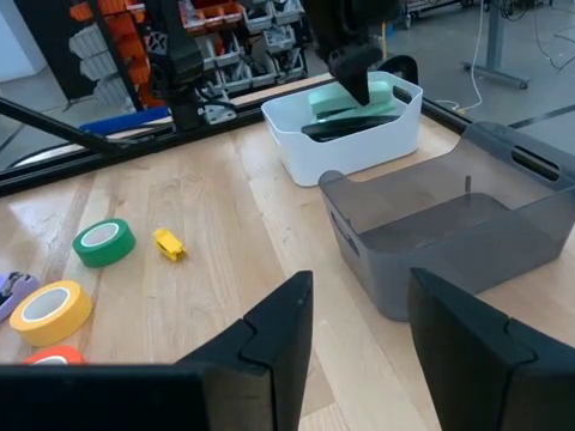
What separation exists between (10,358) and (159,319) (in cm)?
13.7

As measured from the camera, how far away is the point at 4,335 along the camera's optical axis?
39.9cm

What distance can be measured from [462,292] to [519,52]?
400.3 centimetres

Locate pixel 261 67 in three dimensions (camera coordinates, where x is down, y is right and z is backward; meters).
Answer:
(-0.866, -0.145, -2.285)

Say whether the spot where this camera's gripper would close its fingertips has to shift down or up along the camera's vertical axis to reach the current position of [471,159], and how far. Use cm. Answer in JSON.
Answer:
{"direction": "up", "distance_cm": 7.8}

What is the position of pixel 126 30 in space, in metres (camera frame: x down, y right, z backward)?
(-1.089, -0.941, -2.354)

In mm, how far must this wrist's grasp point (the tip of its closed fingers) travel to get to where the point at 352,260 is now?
241

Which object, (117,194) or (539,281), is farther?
(117,194)

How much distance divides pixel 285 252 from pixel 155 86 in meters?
0.432

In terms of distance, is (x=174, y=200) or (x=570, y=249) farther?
(x=174, y=200)

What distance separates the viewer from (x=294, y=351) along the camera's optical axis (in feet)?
0.241

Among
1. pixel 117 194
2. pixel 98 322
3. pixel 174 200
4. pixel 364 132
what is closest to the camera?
pixel 98 322

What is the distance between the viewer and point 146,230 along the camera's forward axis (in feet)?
1.651

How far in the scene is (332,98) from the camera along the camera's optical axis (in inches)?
21.34

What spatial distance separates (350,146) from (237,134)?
0.926 ft

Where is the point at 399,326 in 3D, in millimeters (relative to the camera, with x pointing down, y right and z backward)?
(89, 90, -302)

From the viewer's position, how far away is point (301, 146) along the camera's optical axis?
46.2cm

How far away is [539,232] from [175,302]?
0.329 metres

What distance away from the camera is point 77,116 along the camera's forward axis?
11.403 feet

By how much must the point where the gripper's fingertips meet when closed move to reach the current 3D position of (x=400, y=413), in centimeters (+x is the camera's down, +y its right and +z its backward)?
(11.2, 5.5, -14.0)

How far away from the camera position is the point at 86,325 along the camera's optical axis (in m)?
0.385

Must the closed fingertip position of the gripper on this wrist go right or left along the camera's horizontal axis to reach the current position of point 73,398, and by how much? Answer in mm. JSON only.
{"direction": "left", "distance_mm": 40}

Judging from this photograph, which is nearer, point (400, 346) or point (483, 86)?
point (400, 346)

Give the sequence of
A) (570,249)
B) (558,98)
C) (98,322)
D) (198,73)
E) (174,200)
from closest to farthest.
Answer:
(570,249) < (98,322) < (174,200) < (198,73) < (558,98)

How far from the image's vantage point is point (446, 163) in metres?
0.395

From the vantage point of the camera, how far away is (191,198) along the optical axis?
1.790 feet

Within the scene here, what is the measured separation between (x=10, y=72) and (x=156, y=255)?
5.130 meters
